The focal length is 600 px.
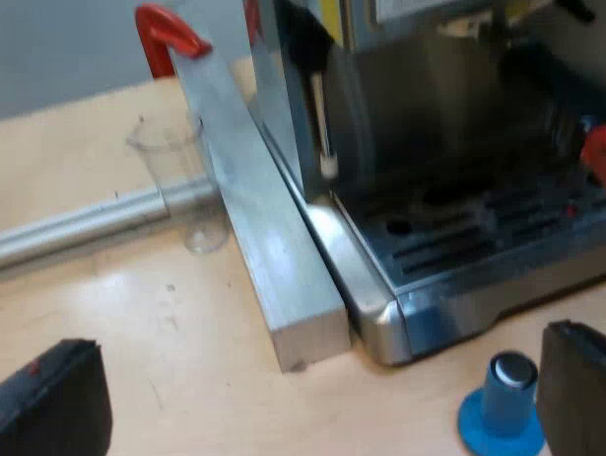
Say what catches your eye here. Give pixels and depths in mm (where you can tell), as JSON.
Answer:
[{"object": "steel espresso machine", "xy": [457, 118], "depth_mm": 449}, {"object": "long aluminium bar", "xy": [271, 248], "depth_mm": 427}, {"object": "slotted drip tray", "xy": [497, 238], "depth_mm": 398}, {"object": "blue tamper", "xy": [503, 411], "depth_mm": 320}, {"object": "red clamp", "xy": [167, 36], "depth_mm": 688}, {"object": "clear measuring glass", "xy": [181, 179]}]

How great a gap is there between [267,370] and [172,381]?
0.219ft

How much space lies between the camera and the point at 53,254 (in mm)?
520

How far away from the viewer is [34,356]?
0.45 m

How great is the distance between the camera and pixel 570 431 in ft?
0.35

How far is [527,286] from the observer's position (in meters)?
0.39

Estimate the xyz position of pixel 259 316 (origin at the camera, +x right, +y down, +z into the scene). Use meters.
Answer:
(-0.033, 0.067, 0.449)

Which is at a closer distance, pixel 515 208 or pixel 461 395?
pixel 461 395

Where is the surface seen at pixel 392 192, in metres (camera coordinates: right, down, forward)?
(0.067, -0.026, 0.444)

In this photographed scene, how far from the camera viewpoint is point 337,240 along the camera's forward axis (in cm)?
42.0

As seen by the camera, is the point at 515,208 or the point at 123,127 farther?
the point at 123,127

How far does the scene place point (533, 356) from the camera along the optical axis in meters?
0.39

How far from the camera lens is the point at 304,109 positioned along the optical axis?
1.328ft

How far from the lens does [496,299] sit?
15.12 inches

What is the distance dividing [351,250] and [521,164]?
0.15m

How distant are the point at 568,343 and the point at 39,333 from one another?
44.5 centimetres

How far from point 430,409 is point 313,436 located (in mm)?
75

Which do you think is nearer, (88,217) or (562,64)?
(562,64)
